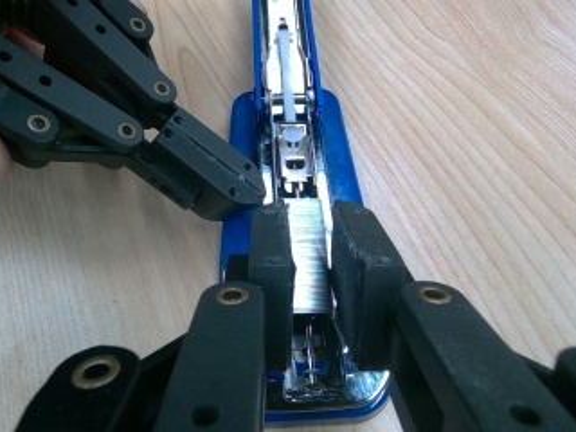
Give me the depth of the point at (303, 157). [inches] 5.1 in, roughly.
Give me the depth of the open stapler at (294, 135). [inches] 5.4 in, roughly.
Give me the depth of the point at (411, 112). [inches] 7.4 in, roughly.
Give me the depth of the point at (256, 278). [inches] 2.8 in, roughly.
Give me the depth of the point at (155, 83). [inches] 4.7 in, roughly.
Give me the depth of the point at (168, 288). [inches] 5.7 in, roughly.
